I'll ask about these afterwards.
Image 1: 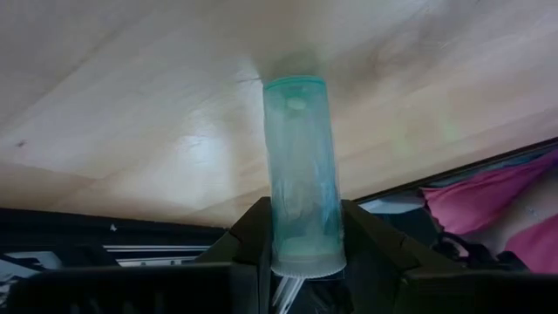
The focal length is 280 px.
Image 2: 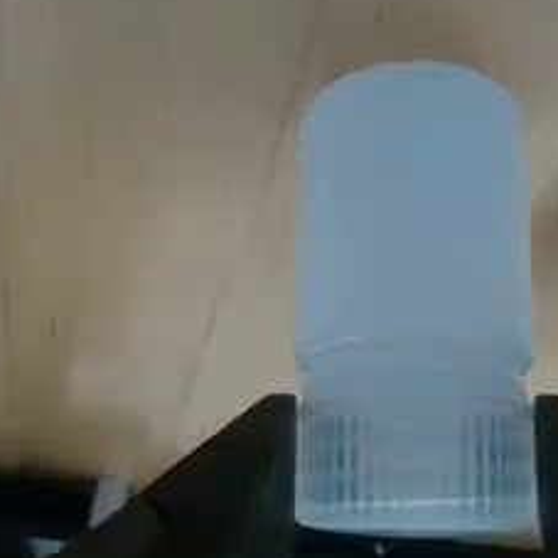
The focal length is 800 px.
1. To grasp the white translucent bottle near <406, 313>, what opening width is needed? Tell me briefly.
About 3.2 centimeters.
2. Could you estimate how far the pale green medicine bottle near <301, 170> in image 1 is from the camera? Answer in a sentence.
It's about 8.8 centimeters away.
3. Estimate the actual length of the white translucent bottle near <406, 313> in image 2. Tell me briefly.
Estimated 6.4 centimeters.
